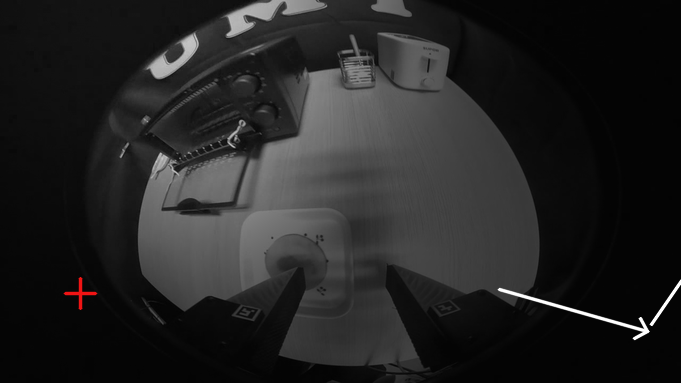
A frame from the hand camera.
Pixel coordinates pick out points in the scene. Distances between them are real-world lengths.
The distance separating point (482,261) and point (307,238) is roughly 0.25 m.
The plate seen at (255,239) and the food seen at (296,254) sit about 0.07 m from each other.
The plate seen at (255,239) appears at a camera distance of 0.23 m.
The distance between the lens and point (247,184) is 0.27 m.
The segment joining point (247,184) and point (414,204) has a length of 0.27 m.
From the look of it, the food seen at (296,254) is 0.21 m from the camera.
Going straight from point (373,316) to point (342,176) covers 0.23 m.
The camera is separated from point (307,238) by 0.22 m.
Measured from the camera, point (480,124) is 0.24 m away.
